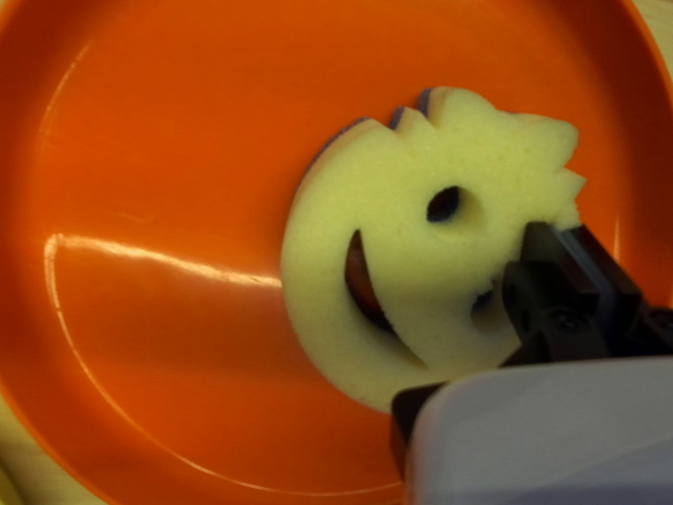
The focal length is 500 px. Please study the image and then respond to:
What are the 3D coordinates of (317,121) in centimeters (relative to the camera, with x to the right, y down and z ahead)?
(-0.7, -4.5, 17.4)

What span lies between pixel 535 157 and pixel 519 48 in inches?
2.05

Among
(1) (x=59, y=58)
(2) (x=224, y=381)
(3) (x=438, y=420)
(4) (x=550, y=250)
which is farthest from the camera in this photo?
(2) (x=224, y=381)

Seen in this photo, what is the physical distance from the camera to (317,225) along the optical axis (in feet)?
0.513

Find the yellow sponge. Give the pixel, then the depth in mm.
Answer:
(374,187), 153 mm

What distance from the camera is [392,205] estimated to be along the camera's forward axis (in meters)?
0.154

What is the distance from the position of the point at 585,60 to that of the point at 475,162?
0.066 meters

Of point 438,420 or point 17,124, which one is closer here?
point 438,420

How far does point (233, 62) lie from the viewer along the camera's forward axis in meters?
0.166

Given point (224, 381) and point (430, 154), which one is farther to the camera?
point (224, 381)

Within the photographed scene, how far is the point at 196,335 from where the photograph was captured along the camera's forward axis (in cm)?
19.1

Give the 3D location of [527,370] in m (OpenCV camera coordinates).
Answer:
(0.031, 0.019, 0.079)

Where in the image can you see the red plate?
(139, 140)

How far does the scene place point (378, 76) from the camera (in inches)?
6.78

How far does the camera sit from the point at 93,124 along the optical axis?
16.5cm

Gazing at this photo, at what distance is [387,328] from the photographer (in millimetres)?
175

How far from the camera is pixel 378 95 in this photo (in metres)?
0.174

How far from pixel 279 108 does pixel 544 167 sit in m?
0.088

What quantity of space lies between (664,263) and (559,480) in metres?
0.159
